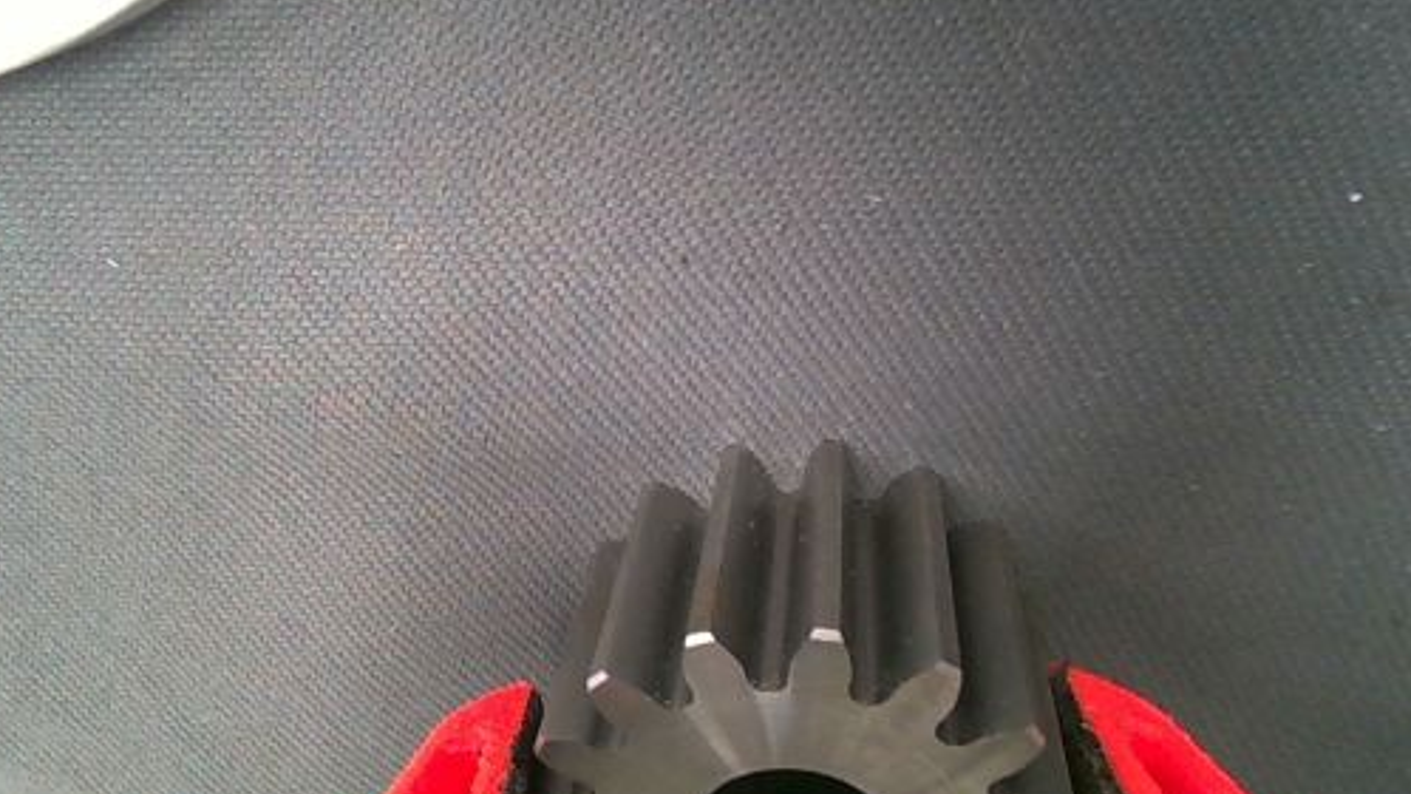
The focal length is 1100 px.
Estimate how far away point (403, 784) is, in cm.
7.9
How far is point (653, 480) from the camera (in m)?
0.098
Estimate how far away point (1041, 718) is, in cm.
7.6
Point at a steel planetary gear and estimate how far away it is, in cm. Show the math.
Pixel: (794, 741)
Opposite edges: (540, 734), (1049, 703)
Size in the image = √((1049 − 540)² + (734 − 703)²) = 510 px
Physical size ≈ 3.7 cm
Depth = focal length × physical size ÷ size in the image = 1100 × 3.7 ÷ 510 = 8.0 cm
